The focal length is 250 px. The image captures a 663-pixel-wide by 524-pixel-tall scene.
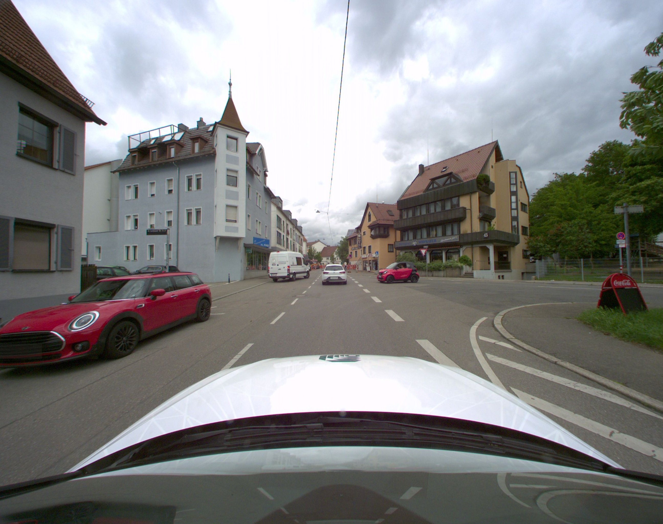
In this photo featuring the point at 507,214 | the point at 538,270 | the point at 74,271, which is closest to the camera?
the point at 74,271

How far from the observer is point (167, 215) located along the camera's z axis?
23566 millimetres

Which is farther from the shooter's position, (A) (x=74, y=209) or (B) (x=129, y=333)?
(A) (x=74, y=209)

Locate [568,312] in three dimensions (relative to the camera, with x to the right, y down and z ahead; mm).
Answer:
(6235, 1364, 6649)

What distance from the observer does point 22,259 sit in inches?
271

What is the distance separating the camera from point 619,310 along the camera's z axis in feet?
17.9

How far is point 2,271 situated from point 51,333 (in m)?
4.77

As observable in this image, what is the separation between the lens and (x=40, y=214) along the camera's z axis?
7.23m

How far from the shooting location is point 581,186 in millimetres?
27163

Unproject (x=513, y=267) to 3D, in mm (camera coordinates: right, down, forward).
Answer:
(19486, 731, 27293)

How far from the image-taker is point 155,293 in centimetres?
522

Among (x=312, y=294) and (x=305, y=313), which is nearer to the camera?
(x=305, y=313)

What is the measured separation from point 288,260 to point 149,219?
596 inches

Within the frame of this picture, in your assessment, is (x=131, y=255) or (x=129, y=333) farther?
(x=131, y=255)

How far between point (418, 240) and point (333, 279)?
17.6 meters

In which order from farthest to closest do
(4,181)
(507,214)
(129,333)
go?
(507,214)
(4,181)
(129,333)

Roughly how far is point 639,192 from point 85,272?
29.7 metres

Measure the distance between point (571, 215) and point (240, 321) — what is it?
3387 centimetres

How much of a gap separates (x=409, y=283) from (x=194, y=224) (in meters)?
19.0

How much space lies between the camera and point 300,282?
20152 mm

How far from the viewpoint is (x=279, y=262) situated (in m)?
21.0

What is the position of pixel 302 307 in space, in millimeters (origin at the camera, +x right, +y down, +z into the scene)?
(-1200, 1621, 8760)

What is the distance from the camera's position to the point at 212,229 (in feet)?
68.6
